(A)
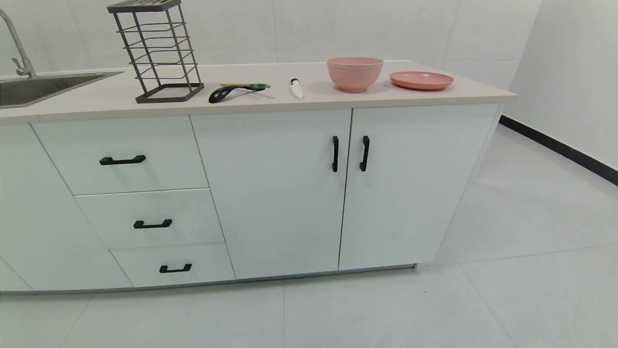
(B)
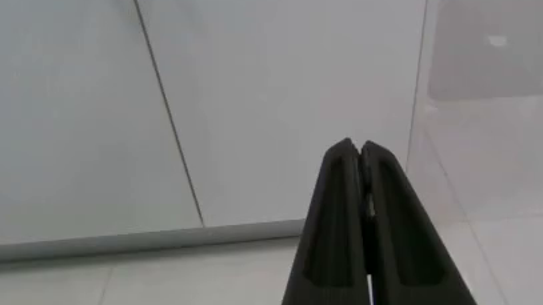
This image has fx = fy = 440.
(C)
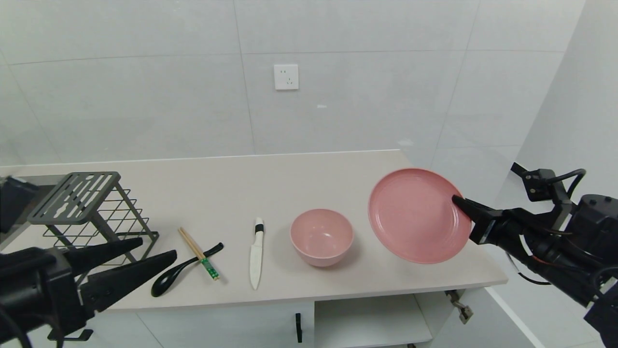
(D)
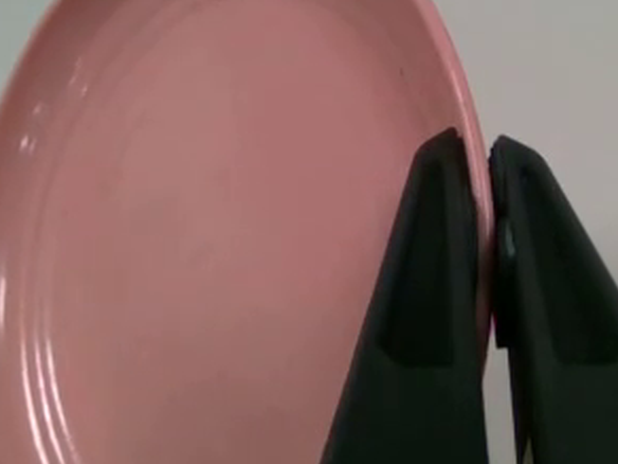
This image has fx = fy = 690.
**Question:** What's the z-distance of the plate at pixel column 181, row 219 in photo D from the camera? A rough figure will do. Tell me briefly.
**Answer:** Around 17 centimetres.

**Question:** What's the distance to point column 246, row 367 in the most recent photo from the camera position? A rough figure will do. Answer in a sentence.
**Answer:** I'd say 16 centimetres.

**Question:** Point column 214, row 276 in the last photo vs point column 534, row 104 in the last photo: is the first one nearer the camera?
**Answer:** yes

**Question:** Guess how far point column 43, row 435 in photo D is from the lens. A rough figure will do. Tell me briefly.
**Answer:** Looks like 19 centimetres.

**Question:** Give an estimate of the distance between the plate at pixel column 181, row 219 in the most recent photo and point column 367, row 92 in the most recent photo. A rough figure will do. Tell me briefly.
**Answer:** roughly 6 centimetres

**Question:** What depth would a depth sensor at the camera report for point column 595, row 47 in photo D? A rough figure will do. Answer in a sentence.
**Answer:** I'd estimate 40 centimetres.

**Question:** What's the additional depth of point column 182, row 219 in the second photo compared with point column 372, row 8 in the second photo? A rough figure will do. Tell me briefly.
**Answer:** Roughly 26 centimetres.

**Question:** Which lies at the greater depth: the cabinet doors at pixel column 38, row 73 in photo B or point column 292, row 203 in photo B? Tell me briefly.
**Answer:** Probably point column 292, row 203 in photo B.

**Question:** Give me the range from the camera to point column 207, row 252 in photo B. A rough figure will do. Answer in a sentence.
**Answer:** I'd say 93 centimetres.

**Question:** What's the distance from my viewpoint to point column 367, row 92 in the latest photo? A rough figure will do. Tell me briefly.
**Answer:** Around 14 centimetres.

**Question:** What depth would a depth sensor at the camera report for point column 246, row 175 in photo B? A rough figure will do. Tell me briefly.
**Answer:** Maybe 77 centimetres.

